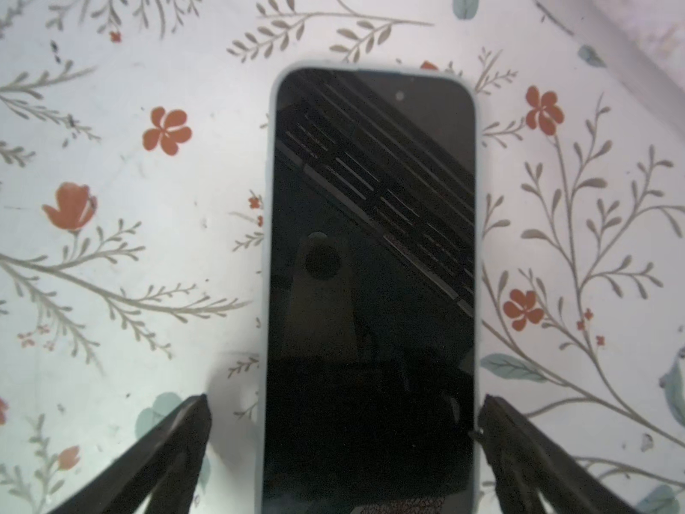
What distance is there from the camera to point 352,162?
0.333ft

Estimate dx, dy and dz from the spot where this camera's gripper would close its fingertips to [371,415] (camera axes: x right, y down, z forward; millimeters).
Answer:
(10, 4, 6)

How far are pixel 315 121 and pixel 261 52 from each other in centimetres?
3.5

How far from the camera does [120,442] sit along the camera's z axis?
98 millimetres

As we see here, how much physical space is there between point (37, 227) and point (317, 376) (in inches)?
4.17

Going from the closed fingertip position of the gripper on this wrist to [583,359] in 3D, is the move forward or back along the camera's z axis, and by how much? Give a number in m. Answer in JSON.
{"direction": "forward", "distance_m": 0.018}

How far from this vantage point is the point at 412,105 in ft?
0.328

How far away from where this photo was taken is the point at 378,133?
10.1 cm

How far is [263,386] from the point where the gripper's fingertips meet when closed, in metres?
0.029

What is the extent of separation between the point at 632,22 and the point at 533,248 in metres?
0.123

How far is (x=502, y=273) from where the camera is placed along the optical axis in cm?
11.1

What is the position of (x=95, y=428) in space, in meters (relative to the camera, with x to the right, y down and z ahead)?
(-0.082, 0.053, 0.098)

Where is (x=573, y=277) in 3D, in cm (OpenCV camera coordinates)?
(9.3, 0.8, 11.4)

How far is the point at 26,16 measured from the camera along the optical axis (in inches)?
3.95

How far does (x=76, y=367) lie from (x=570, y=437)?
18.1 cm

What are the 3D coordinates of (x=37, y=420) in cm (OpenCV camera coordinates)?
(-10.0, 5.0, 9.7)

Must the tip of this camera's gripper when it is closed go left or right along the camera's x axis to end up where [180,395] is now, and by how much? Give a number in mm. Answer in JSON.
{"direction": "left", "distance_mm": 56}

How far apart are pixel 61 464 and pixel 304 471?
0.259ft

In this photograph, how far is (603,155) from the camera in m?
0.117

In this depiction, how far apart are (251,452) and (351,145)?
0.106 m

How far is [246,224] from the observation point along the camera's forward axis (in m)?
0.104

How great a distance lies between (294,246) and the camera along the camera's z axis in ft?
0.332
